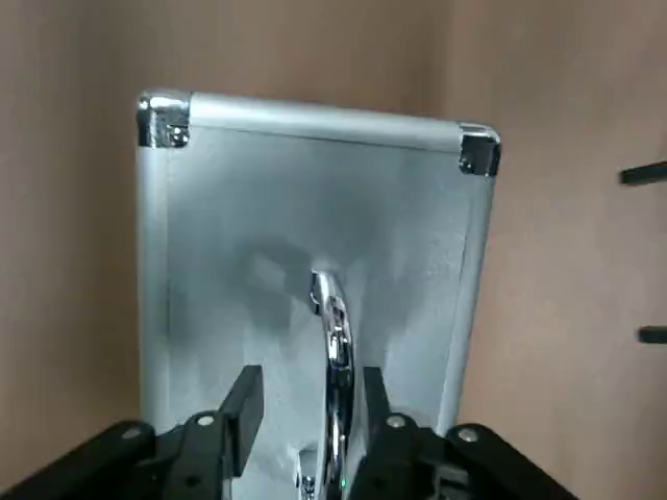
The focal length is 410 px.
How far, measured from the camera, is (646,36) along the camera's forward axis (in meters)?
0.34

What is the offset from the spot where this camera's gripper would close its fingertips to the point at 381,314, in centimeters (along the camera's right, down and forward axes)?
(2.9, -2.4, 2.6)

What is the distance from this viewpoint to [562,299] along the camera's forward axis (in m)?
0.38

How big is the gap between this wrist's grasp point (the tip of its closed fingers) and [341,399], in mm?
18

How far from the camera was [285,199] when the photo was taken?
16.6 cm

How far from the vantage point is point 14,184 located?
0.29 meters

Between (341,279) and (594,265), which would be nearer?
(341,279)

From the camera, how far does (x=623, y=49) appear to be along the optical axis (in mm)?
339

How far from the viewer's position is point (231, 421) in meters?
0.11

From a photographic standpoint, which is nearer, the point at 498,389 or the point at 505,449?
the point at 505,449

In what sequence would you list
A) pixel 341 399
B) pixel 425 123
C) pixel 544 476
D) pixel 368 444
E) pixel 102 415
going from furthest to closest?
pixel 102 415
pixel 425 123
pixel 341 399
pixel 368 444
pixel 544 476

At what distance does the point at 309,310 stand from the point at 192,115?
0.09 m

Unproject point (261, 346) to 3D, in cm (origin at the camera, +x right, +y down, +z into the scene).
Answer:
(-3.3, 4.0, 18.1)

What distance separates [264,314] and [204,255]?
3.6 cm

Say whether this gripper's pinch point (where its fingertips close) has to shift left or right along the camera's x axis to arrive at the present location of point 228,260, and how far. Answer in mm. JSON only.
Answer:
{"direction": "left", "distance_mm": 36}

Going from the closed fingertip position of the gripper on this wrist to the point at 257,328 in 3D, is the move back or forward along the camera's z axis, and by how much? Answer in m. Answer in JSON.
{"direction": "forward", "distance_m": 0.022}

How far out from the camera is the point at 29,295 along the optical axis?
0.31 metres

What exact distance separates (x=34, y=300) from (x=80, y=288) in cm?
3.5

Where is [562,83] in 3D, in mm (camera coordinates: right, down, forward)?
(191, -145, 337)

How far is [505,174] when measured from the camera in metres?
0.35

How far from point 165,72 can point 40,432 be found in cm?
30.7

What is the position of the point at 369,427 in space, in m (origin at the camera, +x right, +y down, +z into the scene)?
(0.010, 0.049, 0.115)

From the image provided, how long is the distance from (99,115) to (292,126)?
207 millimetres

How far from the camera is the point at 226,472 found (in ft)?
0.34

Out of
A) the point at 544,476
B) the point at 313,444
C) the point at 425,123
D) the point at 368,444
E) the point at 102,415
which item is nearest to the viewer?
the point at 544,476

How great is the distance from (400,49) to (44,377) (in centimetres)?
38.4

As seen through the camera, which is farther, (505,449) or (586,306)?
(586,306)
